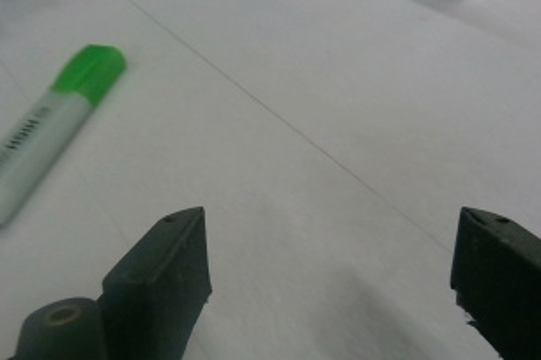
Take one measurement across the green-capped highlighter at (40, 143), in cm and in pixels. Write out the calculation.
Actual size ≈ 2.4 cm
Edges: (18, 124), (55, 156)
Size in pixels = √((55 - 18)² + (156 - 124)²) = 49 px
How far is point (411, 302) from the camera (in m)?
0.144
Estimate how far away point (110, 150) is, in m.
0.194
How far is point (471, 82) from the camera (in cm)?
20.2
